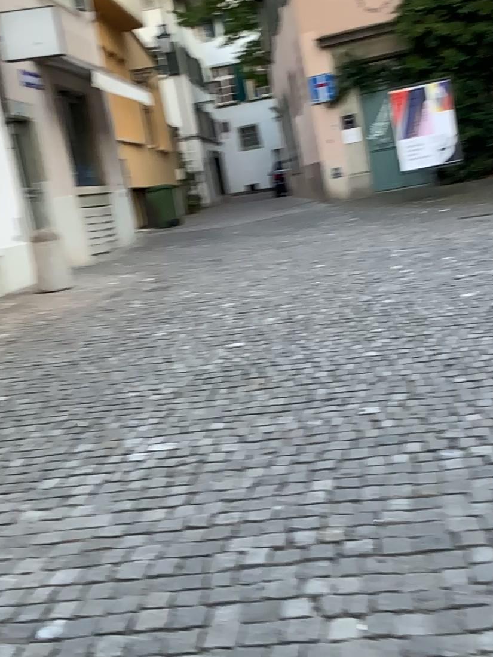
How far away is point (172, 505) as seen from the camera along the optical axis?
359 centimetres

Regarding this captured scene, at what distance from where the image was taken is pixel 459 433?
391cm

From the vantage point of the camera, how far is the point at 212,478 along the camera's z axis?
3.84m

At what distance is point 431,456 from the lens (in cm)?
370

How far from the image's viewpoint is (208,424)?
4.60 meters

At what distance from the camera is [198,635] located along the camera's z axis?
2.62 m

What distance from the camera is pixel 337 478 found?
363cm

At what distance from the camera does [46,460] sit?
437 cm

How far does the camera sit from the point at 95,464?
166 inches
